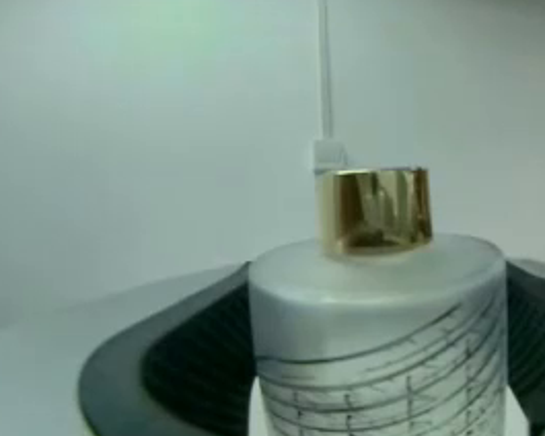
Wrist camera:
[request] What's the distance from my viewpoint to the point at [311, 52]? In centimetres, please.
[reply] 86.8 cm or so.
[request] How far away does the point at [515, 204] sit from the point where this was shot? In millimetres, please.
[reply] It's about 870 mm away.
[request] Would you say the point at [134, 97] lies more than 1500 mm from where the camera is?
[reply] No
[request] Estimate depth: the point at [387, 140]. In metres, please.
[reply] Around 0.869 m.
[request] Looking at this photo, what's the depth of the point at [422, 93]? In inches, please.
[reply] Close to 34.2 in.
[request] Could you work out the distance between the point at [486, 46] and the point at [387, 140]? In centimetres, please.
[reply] Best guess: 62.9 cm.
